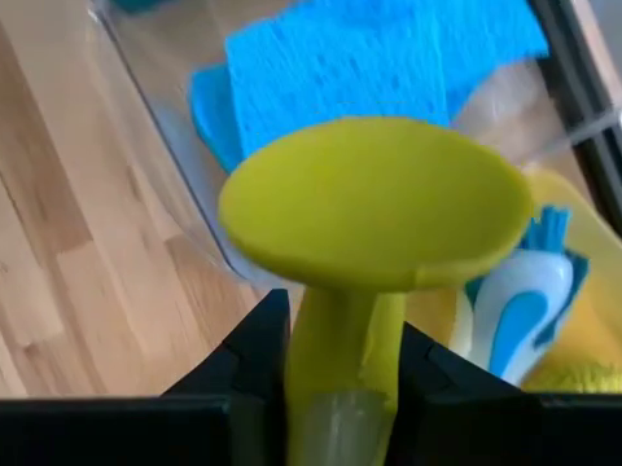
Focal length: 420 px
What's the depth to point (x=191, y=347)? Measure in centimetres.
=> The camera is 28.1 cm from point (x=191, y=347).
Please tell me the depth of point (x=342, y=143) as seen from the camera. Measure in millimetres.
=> Point (x=342, y=143) sits about 77 mm away.
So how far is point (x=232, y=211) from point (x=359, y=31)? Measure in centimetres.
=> Close to 17.2 cm.
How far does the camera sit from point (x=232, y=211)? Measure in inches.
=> The depth is 2.5 in.
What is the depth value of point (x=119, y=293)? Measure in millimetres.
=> Roughly 278 mm from the viewpoint.
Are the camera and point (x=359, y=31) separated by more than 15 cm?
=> Yep
